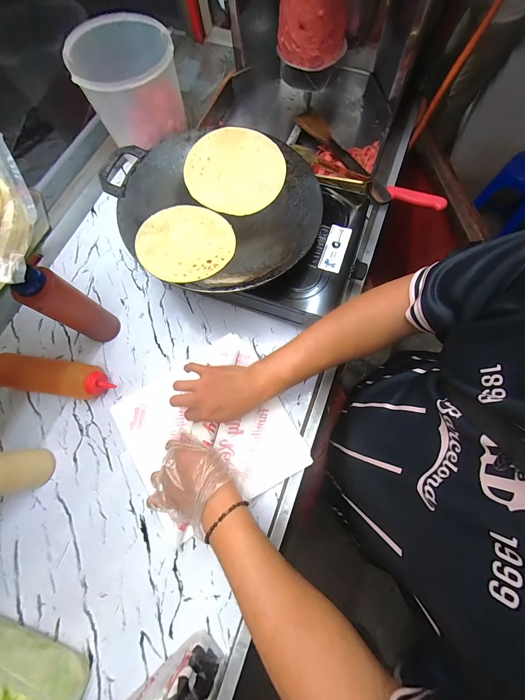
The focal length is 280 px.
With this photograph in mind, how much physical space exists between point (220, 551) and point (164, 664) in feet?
0.70

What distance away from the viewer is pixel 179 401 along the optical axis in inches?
17.57

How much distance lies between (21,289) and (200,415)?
29.5cm

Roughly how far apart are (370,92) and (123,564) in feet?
3.63

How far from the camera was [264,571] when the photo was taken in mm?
327

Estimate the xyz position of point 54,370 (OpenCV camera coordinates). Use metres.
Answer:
(-0.357, 0.032, 0.517)

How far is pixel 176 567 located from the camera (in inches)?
17.92

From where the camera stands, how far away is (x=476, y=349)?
0.23 metres

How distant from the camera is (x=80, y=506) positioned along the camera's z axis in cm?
49.7

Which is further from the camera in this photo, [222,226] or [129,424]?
[129,424]

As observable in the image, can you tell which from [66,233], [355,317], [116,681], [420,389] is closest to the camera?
[420,389]

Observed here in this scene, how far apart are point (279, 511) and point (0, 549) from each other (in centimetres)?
44.2

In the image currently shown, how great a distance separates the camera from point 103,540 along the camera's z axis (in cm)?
48.0

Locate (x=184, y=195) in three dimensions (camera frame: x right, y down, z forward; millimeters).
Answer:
(-132, -274, 485)

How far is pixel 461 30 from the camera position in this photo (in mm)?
1120

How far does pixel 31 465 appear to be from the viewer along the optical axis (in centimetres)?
47.6

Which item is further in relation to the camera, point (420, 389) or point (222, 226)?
point (222, 226)

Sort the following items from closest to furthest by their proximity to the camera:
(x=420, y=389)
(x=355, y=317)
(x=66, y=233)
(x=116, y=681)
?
(x=420, y=389) → (x=355, y=317) → (x=116, y=681) → (x=66, y=233)

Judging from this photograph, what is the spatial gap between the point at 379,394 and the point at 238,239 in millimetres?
331

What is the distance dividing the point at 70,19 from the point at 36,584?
3.483 ft

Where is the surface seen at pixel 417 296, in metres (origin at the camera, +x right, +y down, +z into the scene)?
(0.194, -0.068, 0.327)

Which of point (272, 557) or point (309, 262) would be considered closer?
point (272, 557)

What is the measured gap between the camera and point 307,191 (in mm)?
473
